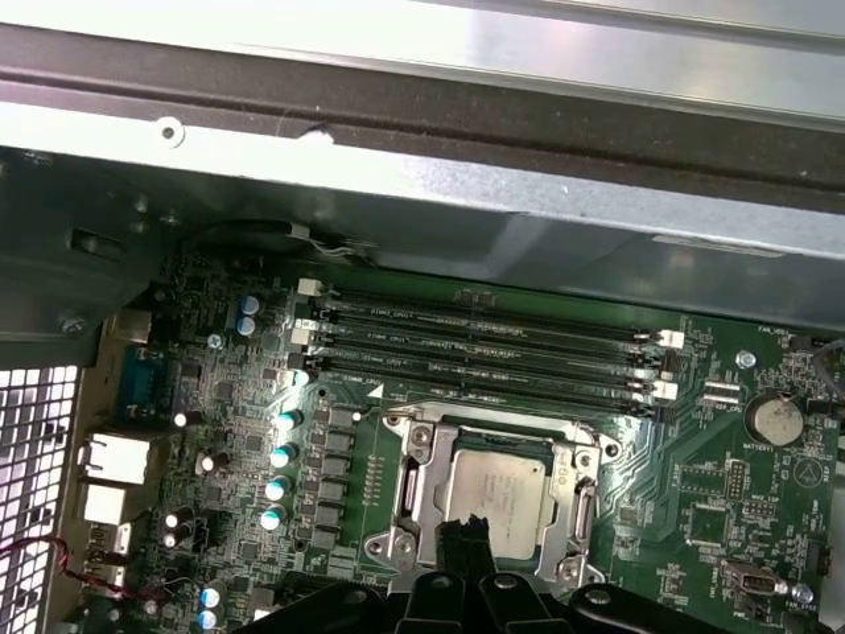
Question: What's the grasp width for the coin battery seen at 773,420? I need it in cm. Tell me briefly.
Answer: Around 2.4 centimetres, I'd say.

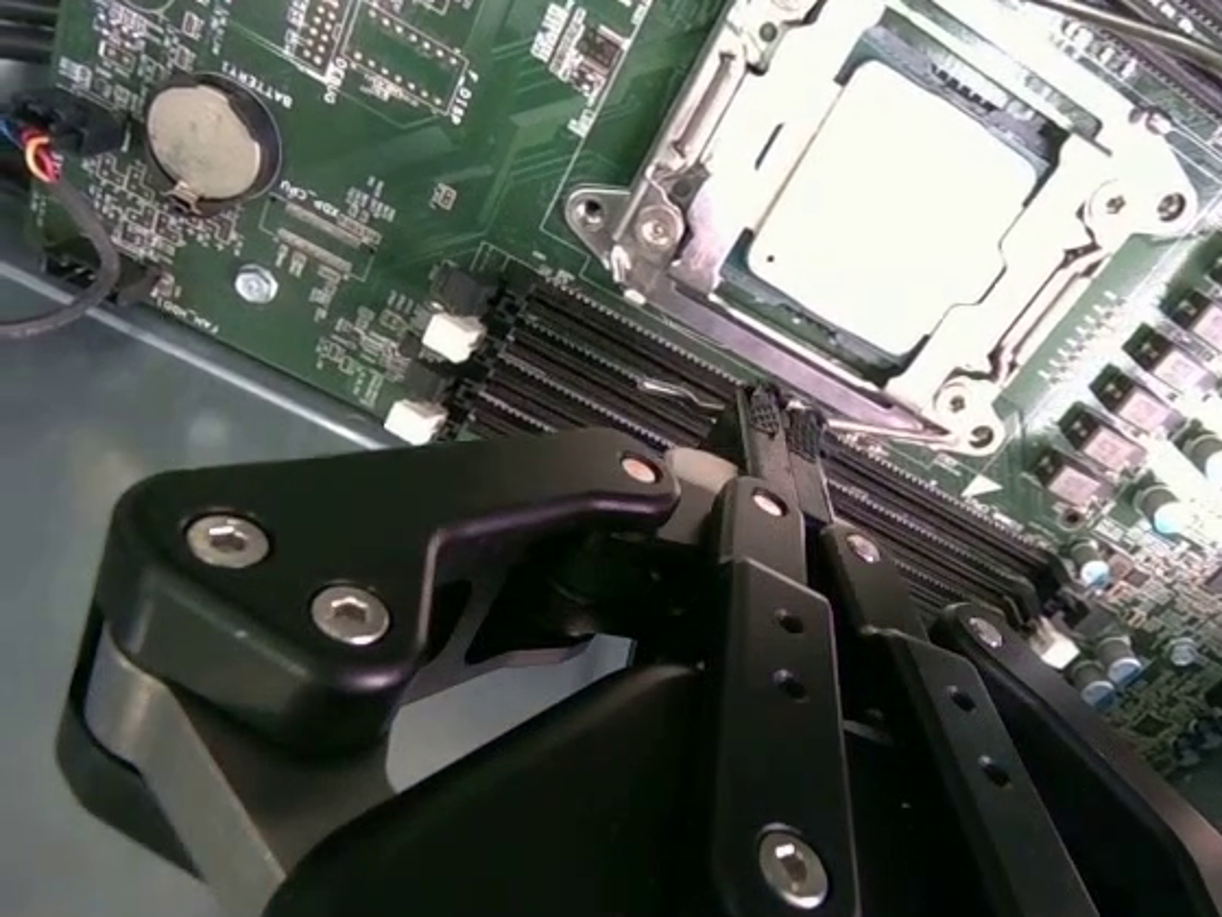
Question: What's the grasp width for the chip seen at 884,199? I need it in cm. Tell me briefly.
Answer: Around 4.3 centimetres, I'd say.

